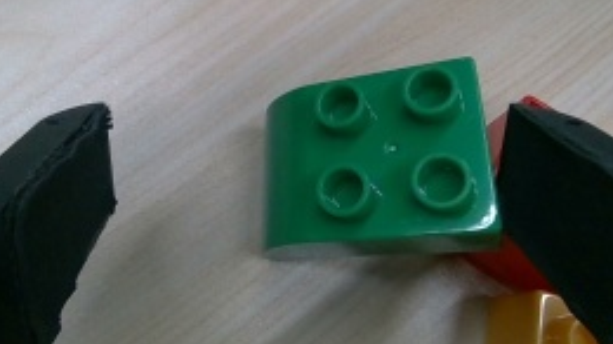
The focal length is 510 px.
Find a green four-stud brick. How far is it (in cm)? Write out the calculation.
Location: (378, 168)
Edge pixels: (267, 182), (487, 151)
Size in the image = sqrt((487 - 267)^2 + (182 - 151)^2) = 222 px
True size: about 4.4 cm
Distance from the camera = focal length * true size / size in the image = 510 * 4.4 / 222 = 10.1 cm
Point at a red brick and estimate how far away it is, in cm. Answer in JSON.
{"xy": [508, 265], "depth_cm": 11.0}
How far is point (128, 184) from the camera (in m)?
0.118
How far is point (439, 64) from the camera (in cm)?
10.3
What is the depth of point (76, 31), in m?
0.133
